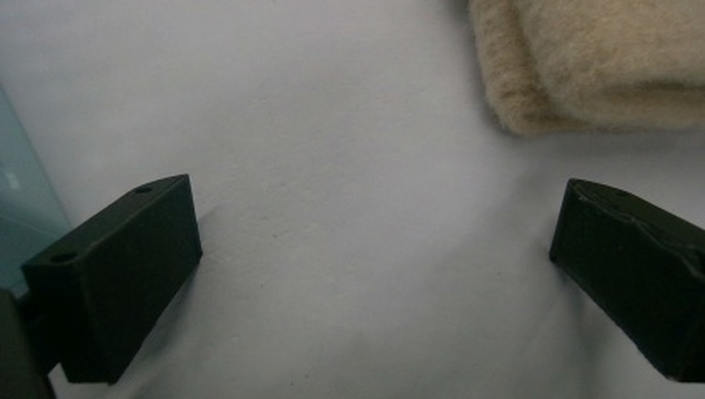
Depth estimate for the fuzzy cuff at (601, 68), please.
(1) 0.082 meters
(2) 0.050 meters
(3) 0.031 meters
(1)
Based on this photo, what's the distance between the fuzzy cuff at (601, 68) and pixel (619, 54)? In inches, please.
0.2 inches
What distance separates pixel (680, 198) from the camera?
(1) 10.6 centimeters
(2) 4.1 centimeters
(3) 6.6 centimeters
(1)
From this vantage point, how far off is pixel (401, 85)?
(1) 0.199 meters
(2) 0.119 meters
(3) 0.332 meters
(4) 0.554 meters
(2)
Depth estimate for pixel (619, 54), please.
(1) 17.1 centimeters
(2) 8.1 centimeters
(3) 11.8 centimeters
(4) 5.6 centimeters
(2)
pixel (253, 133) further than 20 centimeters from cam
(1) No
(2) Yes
(1)
